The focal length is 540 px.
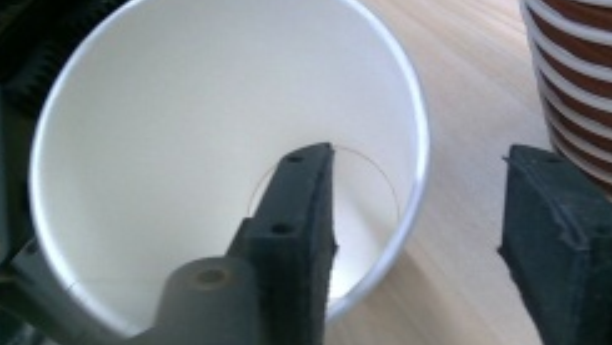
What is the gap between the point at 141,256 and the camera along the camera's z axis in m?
0.138

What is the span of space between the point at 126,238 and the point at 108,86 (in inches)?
1.45

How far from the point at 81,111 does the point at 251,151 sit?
1.92 inches

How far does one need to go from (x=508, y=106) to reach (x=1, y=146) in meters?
0.209

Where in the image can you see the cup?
(171,143)

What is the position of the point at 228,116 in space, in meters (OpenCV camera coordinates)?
(-0.021, -0.016, 0.157)

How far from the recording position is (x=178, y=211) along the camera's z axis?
15.3 centimetres

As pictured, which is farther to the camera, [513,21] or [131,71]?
[513,21]

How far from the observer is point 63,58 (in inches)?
6.04

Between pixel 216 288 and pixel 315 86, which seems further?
pixel 315 86

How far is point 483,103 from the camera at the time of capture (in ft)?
0.865

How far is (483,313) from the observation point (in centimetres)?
21.1

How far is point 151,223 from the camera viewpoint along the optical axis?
0.145 meters

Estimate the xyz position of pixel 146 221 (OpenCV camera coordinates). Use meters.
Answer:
(-0.040, 0.012, 0.144)

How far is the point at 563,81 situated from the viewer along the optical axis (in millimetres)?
159

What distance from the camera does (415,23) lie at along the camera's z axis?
0.318m

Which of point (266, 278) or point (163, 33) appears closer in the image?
point (266, 278)
